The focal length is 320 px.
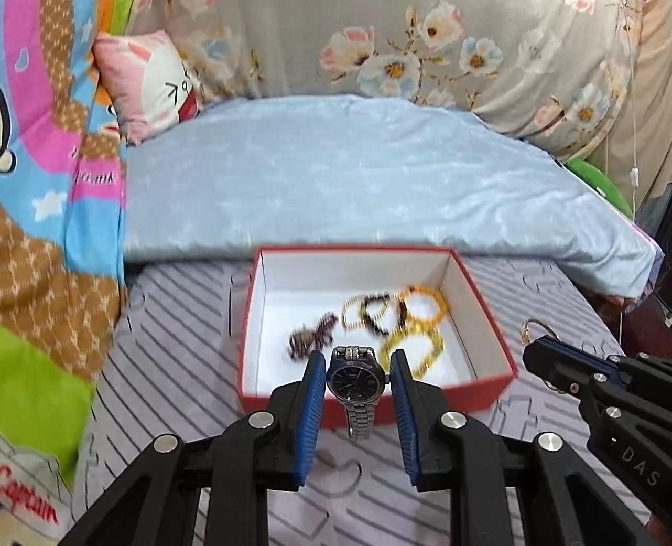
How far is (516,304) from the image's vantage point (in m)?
0.39

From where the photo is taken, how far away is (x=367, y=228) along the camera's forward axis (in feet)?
1.45

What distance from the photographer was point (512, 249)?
466mm

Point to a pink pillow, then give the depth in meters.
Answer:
(145, 79), 0.628 meters

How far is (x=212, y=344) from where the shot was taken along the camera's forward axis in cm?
31.7

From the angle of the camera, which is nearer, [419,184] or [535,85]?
[419,184]

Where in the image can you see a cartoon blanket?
(0, 195)

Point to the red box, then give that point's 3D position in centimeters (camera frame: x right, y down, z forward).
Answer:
(492, 332), at (14.9, 5.7, 27.9)

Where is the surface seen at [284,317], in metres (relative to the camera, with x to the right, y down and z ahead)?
(-0.058, 0.049, 0.357)

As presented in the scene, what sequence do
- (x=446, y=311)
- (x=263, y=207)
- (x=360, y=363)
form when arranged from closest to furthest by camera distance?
(x=360, y=363) → (x=446, y=311) → (x=263, y=207)

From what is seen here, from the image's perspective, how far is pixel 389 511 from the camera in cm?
20.3

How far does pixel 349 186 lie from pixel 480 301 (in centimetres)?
31.9

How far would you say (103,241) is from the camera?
362 millimetres

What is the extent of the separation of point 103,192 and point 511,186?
2.679 feet

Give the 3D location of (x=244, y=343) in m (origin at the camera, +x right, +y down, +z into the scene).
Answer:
(-0.075, 0.057, 0.251)

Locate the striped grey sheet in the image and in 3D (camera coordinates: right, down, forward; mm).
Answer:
(173, 381), at (-162, 105, 277)

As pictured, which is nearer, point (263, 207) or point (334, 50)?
point (263, 207)

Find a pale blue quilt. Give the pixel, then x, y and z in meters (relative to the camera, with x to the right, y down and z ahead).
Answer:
(356, 170), at (0.037, -0.197, 0.596)

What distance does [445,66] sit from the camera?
93.2 cm

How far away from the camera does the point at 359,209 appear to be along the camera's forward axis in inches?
19.02

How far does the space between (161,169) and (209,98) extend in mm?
573

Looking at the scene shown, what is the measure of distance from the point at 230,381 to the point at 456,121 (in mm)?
1098

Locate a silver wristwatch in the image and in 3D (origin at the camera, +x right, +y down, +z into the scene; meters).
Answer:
(356, 381), at (0.008, 0.042, 0.120)
